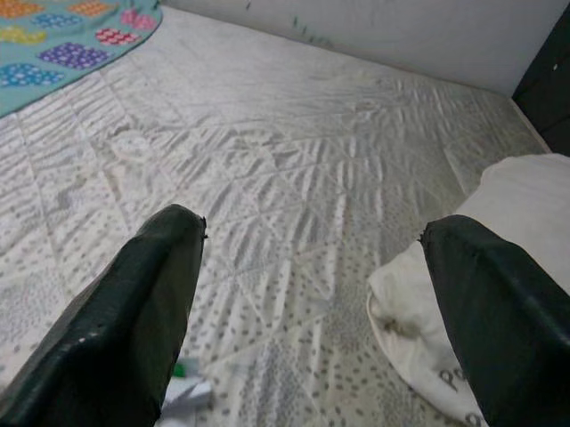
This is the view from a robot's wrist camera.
### What is the Euclidean distance between the wrapper at pixel x=187, y=391 and the point at x=482, y=250 in cm? Return JSON.
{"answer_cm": 35.7}

### From this vantage point, how far off is the point at x=482, y=250 in cm? Return JSON.
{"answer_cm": 7.7}

### Tell me the distance from the camera to the wrapper at pixel x=187, y=391. I need it in cm. Return JSON.
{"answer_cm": 35.6}

### Less than 80 cm from the camera: is that where the point at x=264, y=259 is? Return JSON.
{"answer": true}

